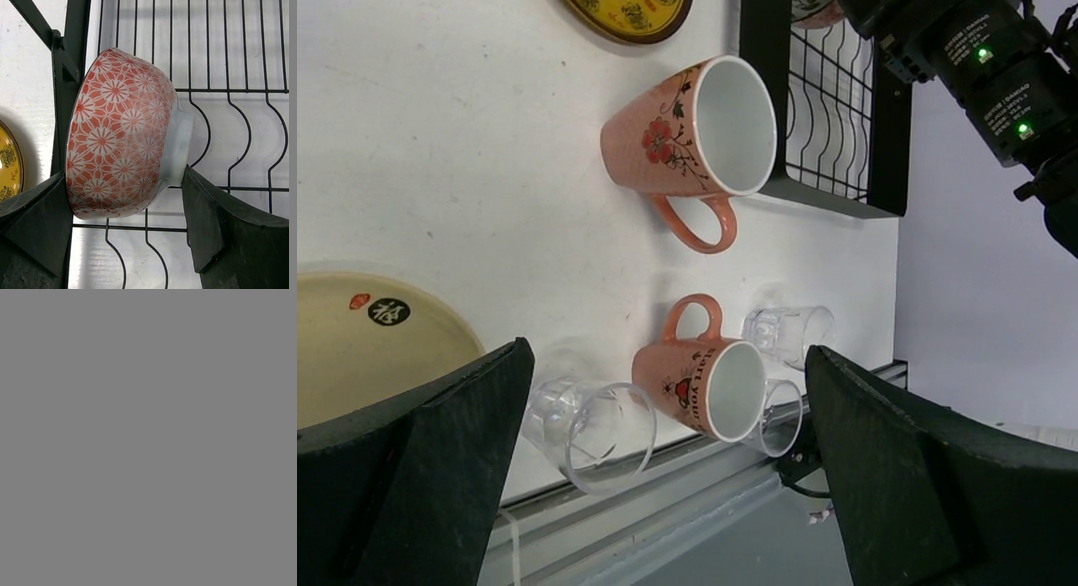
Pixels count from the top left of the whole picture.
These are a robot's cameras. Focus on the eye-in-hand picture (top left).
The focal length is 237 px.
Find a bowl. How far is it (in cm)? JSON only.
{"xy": [121, 133], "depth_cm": 11.2}
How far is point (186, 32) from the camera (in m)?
0.254
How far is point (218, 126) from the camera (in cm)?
23.7
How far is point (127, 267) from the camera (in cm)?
21.6
